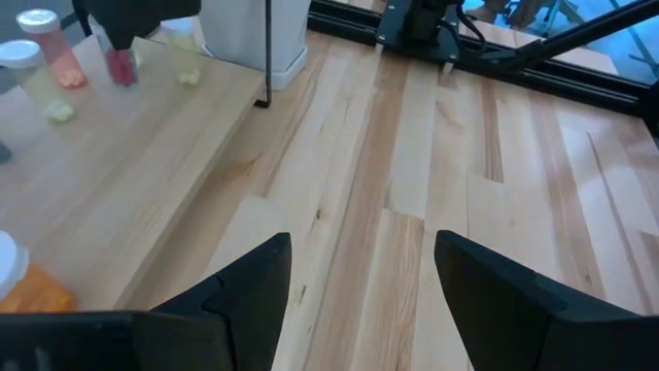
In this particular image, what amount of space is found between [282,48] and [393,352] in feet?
1.07

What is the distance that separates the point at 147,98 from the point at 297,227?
188 mm

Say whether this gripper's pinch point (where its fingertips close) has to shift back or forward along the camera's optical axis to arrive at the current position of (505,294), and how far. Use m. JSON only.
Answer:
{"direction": "back", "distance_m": 0.040}

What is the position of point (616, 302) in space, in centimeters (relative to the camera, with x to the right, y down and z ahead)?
(26.3, 10.5, 30.6)

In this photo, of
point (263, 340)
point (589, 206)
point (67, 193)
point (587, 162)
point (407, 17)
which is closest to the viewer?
point (263, 340)

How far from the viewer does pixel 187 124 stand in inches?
11.90

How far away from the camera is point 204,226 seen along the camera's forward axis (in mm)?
294

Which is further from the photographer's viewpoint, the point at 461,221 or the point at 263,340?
the point at 461,221

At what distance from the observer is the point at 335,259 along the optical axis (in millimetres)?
294

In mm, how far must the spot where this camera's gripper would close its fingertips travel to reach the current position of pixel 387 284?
191

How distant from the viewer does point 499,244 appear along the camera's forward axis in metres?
0.33

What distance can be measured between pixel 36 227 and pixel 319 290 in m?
0.21

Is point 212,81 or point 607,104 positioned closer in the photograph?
point 212,81

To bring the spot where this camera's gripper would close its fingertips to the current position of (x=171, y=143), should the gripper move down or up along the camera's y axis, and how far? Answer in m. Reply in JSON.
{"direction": "up", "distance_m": 0.058}

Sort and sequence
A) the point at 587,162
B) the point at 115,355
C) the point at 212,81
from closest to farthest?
the point at 115,355, the point at 212,81, the point at 587,162

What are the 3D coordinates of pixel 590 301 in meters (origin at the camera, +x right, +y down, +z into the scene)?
(0.048, 0.021, 0.061)

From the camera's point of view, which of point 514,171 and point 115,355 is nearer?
point 115,355

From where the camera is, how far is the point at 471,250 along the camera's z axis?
88mm

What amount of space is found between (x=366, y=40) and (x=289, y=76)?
0.16 metres

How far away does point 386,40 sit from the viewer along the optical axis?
484mm

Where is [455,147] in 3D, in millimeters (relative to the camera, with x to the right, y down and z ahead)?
(148, -49, 402)

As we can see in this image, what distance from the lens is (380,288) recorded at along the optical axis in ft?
0.93

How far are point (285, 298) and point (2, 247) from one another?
0.15 meters

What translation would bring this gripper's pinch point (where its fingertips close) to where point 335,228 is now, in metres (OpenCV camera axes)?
(-0.008, 0.018, 0.203)

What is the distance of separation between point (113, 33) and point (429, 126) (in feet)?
1.10

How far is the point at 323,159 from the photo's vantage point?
0.36 m

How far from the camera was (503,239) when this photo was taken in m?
0.33
